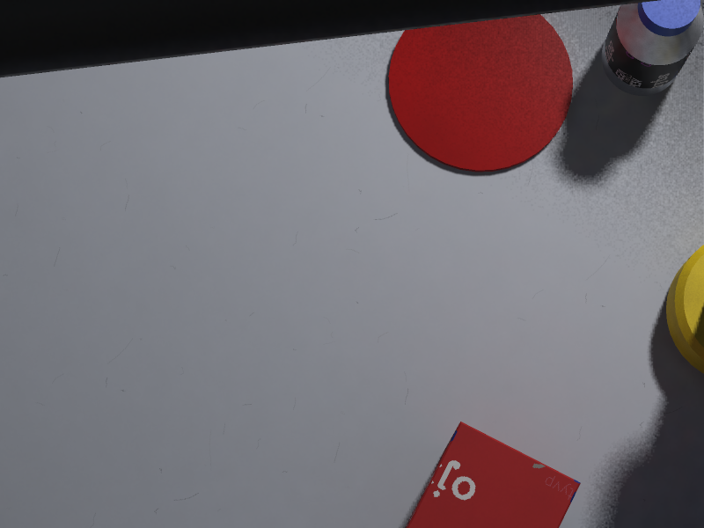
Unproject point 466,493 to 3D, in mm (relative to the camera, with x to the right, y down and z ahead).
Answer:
(53, 106, 865)

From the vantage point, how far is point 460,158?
103.3 cm

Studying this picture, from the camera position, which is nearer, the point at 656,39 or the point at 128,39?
the point at 128,39

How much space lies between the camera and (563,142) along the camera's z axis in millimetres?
1039

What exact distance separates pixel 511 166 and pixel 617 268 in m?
0.081

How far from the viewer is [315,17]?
0.457 metres

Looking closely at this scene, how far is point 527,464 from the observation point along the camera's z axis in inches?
34.14

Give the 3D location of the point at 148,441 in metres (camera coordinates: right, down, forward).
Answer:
(-0.109, 0.095, 1.007)

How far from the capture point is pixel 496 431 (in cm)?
100.8

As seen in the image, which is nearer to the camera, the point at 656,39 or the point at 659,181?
the point at 656,39

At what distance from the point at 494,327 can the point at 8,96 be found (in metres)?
0.298

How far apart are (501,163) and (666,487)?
197mm

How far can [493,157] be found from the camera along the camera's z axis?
1033 mm

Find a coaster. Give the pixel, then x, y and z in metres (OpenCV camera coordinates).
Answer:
(481, 91), at (0.072, -0.096, 1.040)

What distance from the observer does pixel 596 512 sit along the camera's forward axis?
1000 millimetres

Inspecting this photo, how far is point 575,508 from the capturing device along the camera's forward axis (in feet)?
3.283

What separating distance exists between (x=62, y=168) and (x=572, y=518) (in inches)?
13.27

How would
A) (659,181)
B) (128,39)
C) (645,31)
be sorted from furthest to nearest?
1. (659,181)
2. (645,31)
3. (128,39)
